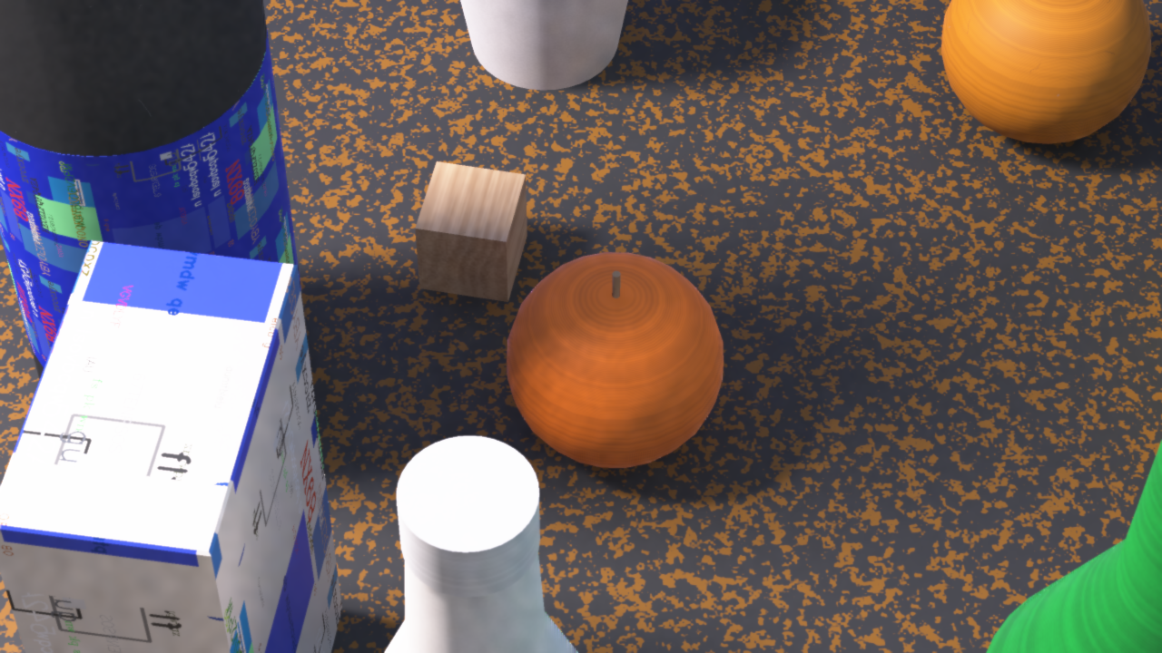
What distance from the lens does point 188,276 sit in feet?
2.181

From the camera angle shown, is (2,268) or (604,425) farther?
(2,268)

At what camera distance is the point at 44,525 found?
615 millimetres

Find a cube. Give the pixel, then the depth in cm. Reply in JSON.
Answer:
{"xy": [471, 231], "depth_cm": 85.3}

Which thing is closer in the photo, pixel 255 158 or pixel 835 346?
pixel 255 158

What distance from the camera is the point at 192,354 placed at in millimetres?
648

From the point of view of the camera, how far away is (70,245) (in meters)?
0.737

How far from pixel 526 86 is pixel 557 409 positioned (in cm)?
18.5

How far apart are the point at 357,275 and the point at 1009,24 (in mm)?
240

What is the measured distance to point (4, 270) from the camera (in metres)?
0.883

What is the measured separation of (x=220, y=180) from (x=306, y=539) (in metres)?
0.105

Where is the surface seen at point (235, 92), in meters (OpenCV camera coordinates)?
(-0.097, -0.065, 0.715)

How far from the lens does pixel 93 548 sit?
615 millimetres

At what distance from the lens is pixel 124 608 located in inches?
24.97

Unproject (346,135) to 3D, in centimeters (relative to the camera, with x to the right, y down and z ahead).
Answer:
(-8.5, -6.9, 92.4)

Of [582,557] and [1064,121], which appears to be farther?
[1064,121]

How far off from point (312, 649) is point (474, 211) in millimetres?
175

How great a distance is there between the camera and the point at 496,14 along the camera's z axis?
0.907 m
